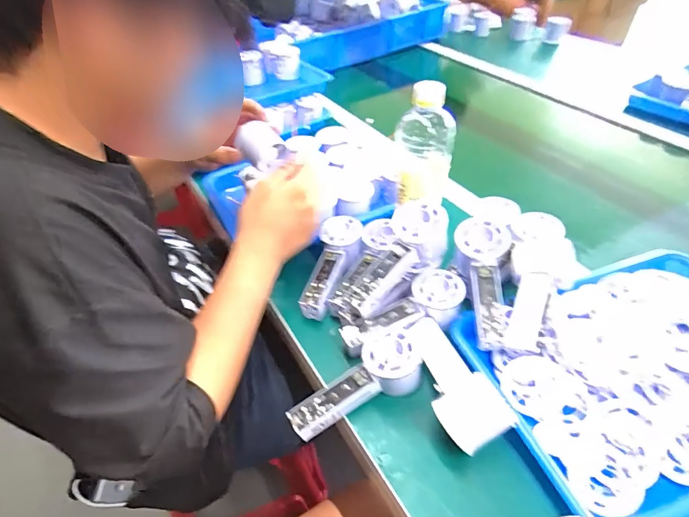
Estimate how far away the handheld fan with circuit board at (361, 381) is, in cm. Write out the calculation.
Opposite edges: (287, 418), (416, 350)
Real size ≈ 15.5 cm
Size in the image = √((416 − 287)² + (418 − 350)²) = 146 px
Focal length ≈ 410 px
Depth = focal length × real size / size in the image = 410 × 15.5 / 146 = 43.5 cm
